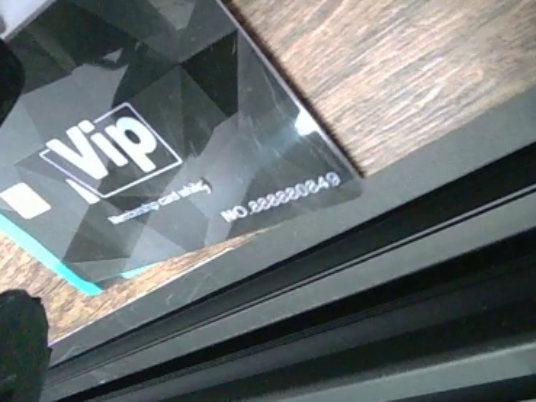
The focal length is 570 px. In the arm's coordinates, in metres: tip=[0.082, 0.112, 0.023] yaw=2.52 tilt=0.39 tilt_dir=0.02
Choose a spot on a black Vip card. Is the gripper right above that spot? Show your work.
Black Vip card: at (153, 144)
Where the gripper would land: (359, 192)
Error right in the image ~ -0.035 m
Error up in the image ~ 0.019 m
Image right, in the arm's axes = (cos(yaw), sin(yaw)) = (cos(2.52), sin(2.52)) = (-0.813, 0.582)
Image up, in the arm's axes = (-sin(yaw), cos(yaw)) = (-0.582, -0.813)
Move = error right * image right + error up * image up = -0.035 * (-0.813, 0.582) + 0.019 * (-0.582, -0.813) = (0.017, -0.036) m
Target = tip + move = (0.082, 0.112) + (0.017, -0.036) = (0.099, 0.076) m
Distance to move = sqrt(0.017**2 + (-0.036)**2) = 0.040 m
Lined up (within 0.02 m)? 0.040 >= 0.02, so no
